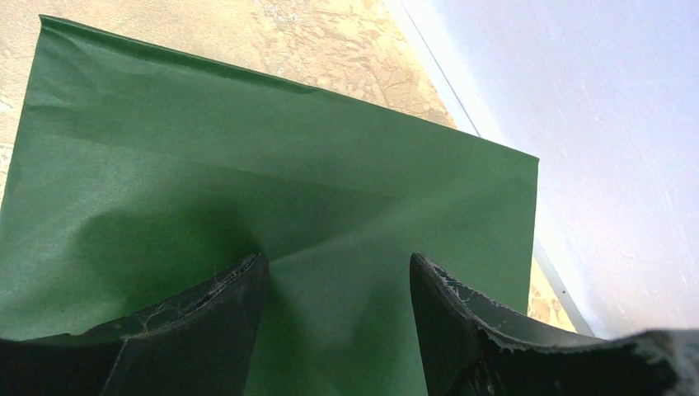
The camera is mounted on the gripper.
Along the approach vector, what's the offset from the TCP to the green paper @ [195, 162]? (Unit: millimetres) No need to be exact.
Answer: 35 mm.
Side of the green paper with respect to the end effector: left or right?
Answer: Left.
